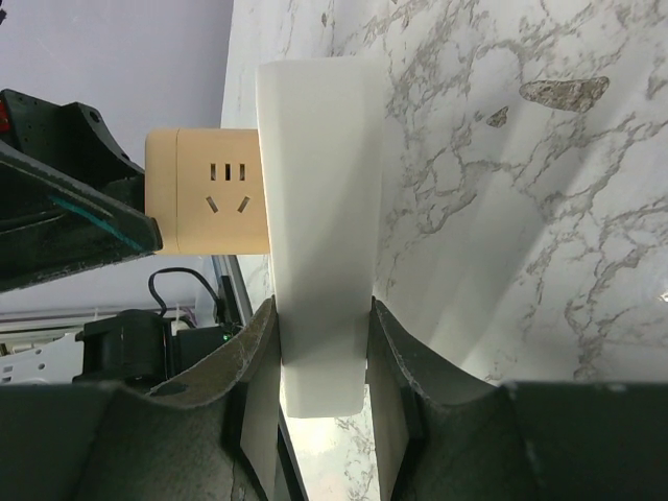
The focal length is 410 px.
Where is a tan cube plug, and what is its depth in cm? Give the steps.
Pixel: (205, 192)
Edge pixels: (207, 129), (207, 254)
Apparent size = 254 - 129 = 125 px
Actual size ≈ 5.6 cm
Distance = focal length * actual size / apparent size = 410 * 5.6 / 125 = 18.4 cm
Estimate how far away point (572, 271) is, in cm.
10.9
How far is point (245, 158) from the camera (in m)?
0.182
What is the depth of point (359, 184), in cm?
10.3
